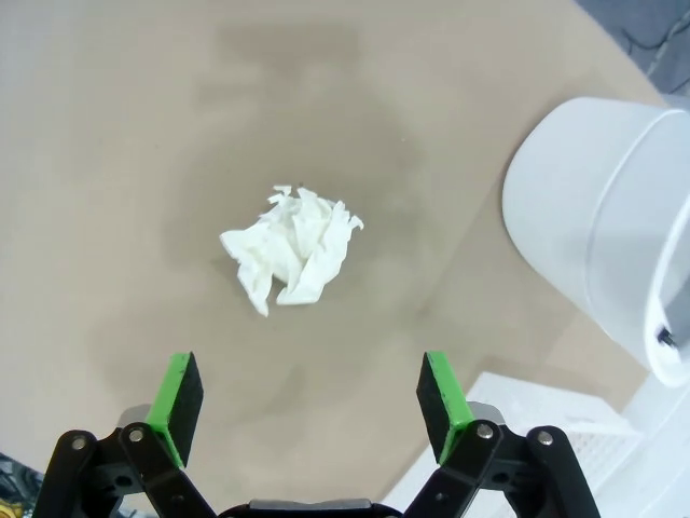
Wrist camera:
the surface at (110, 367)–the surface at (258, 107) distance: 8.4 in.
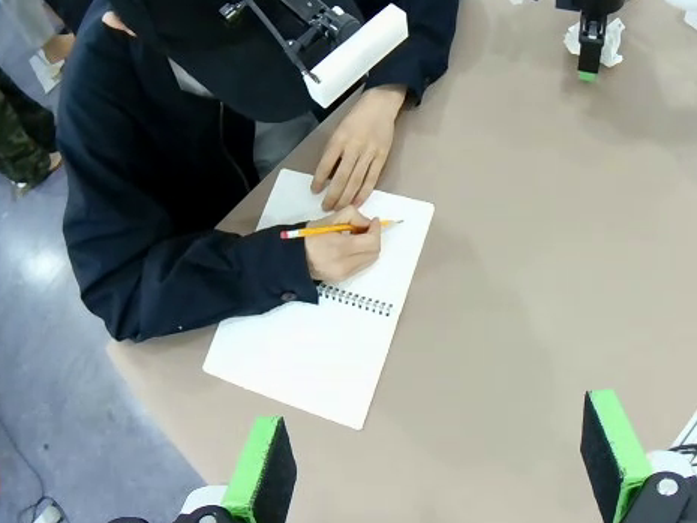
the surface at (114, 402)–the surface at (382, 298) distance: 51.4 in.
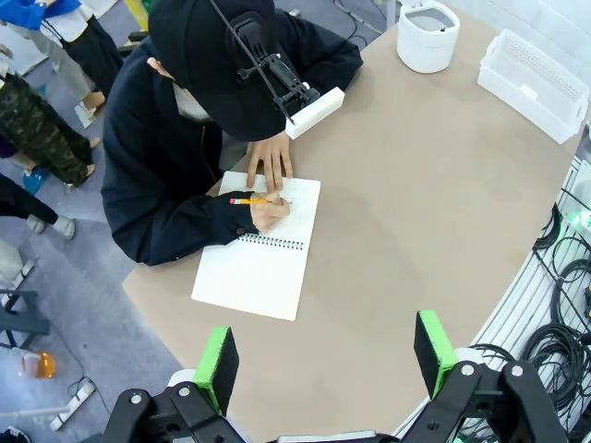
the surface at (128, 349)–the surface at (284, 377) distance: 50.4 in.
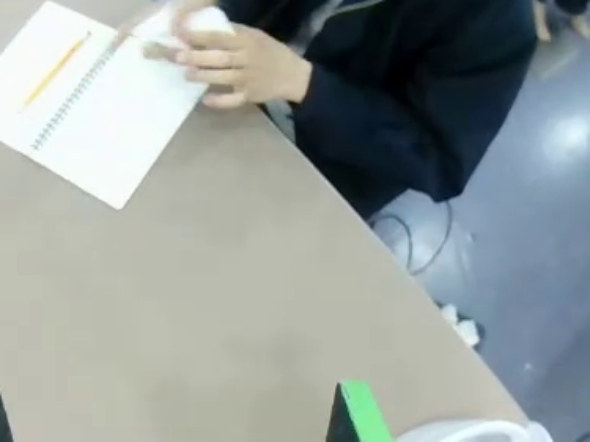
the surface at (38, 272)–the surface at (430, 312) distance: 17.6 in.
